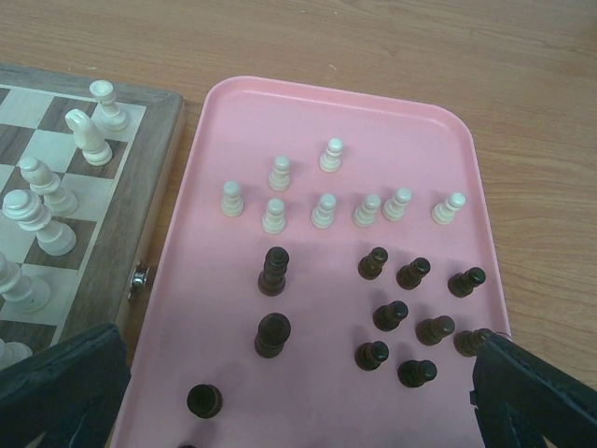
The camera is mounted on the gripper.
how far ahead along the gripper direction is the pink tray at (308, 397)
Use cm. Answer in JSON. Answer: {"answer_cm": 7.1}
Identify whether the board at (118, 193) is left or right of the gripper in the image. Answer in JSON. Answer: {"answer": "left"}
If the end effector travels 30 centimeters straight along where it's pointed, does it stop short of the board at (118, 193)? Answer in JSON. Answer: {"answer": false}
